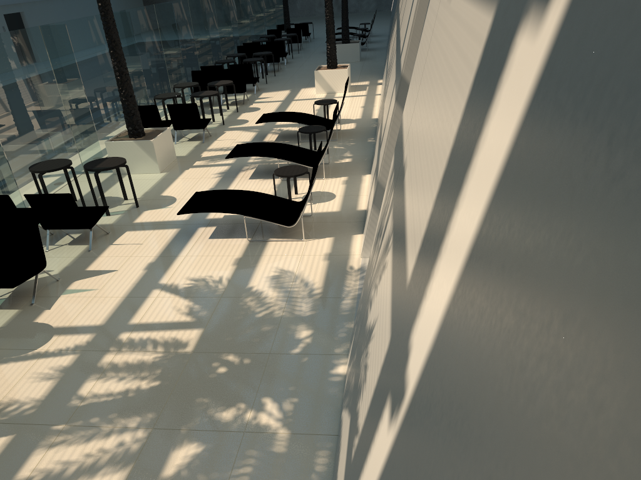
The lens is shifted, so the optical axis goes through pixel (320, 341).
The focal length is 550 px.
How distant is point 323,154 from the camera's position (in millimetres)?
9685

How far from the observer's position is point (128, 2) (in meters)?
37.4

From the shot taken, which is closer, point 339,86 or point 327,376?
point 327,376

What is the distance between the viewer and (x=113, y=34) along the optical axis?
393 inches

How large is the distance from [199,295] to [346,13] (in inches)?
731

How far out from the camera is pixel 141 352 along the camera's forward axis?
5.73 m

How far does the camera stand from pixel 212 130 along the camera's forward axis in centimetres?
1363

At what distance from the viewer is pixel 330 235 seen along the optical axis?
7876mm

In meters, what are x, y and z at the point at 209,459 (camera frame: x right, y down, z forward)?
(-0.90, 0.96, 4.41)

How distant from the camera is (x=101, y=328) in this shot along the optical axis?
6.18 m

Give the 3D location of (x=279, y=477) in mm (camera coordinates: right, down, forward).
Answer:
(-316, 1049, 4208)

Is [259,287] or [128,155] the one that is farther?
[128,155]

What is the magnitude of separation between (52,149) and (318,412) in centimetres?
854

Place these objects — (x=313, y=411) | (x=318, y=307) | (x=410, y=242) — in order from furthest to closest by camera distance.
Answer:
(x=318, y=307)
(x=313, y=411)
(x=410, y=242)

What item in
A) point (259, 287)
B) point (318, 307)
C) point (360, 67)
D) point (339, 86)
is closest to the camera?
point (318, 307)

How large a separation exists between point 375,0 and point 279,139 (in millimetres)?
36056

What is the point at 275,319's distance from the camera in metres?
6.10

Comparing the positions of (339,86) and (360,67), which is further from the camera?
(360,67)

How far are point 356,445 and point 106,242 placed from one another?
6.67 m

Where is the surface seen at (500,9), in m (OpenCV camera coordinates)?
(0.45, -0.82, 1.35)

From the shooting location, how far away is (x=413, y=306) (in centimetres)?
182

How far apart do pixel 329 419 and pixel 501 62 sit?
3728 millimetres

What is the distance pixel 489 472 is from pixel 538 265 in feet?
1.00
